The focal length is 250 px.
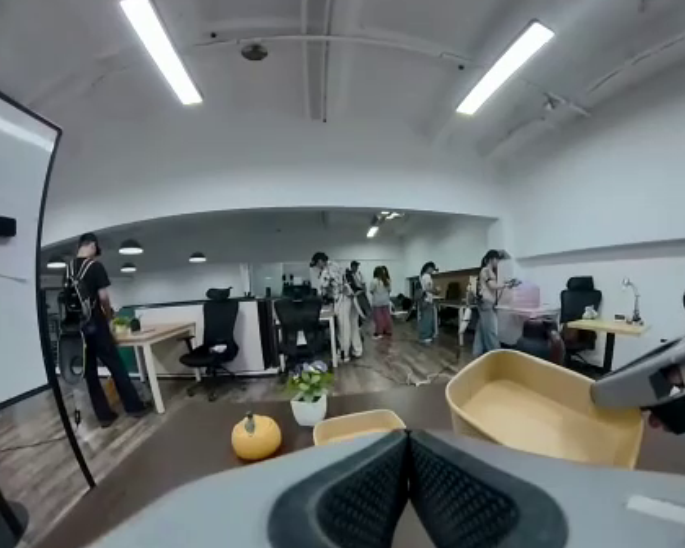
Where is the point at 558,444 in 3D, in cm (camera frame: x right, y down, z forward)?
(19.8, 16.0, 13.8)

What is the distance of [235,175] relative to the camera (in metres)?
3.196

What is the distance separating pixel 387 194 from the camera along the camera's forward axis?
3.284m

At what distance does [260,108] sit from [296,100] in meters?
0.529

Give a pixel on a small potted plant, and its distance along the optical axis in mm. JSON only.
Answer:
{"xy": [310, 385], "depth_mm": 532}

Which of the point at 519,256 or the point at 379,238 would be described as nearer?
the point at 519,256

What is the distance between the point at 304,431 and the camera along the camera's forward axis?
0.508m

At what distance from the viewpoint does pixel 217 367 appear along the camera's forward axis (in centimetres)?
284.7

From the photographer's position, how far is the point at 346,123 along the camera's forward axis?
3.294 meters

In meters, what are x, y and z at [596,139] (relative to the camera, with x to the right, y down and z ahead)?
(2.640, -1.676, 1.690)

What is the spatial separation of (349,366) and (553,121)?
4.230 meters

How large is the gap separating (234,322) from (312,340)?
0.951 meters

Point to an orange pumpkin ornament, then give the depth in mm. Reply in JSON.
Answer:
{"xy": [258, 437], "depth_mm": 413}

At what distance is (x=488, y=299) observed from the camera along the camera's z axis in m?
2.682

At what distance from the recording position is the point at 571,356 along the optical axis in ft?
6.441

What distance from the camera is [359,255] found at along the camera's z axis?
222.76 inches

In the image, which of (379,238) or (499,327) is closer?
(499,327)

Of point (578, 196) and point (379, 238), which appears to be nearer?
point (578, 196)

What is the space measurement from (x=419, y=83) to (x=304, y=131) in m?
1.592
